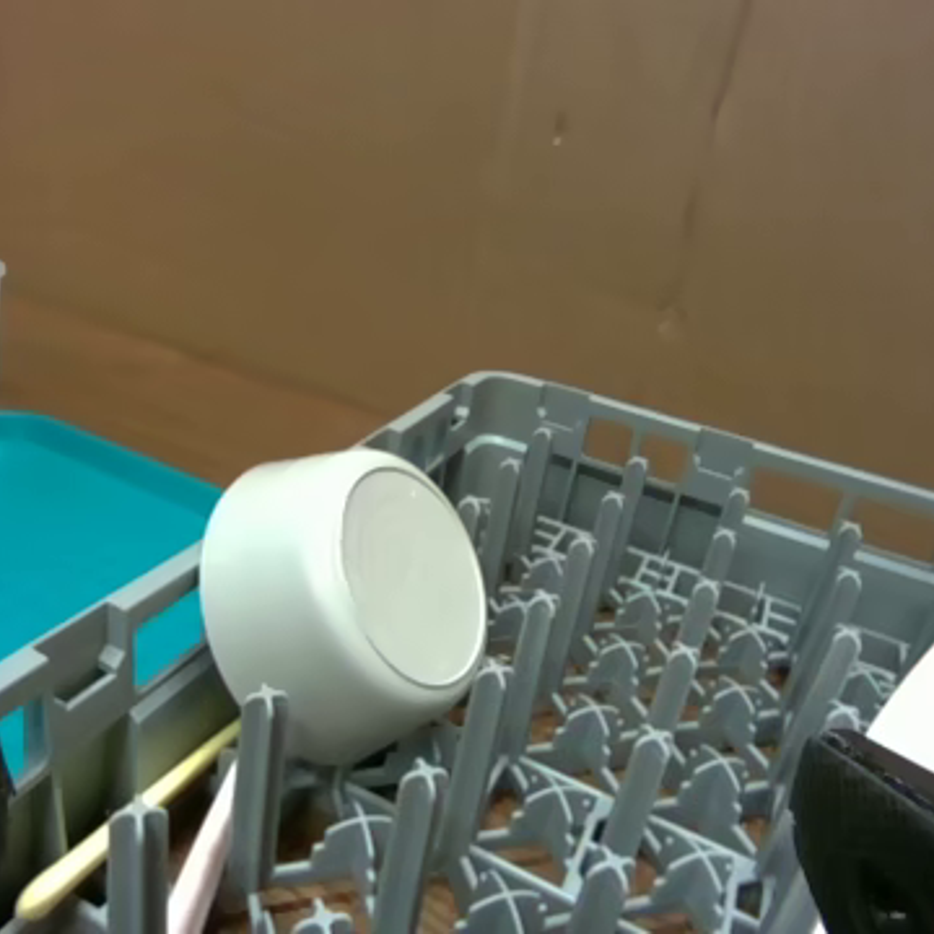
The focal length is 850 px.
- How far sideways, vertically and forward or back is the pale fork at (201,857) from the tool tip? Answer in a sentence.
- The TCP reaches the pale fork at (201,857) after a tool-frame translation of 0.062 m to the left, 0.147 m down and 0.112 m forward.
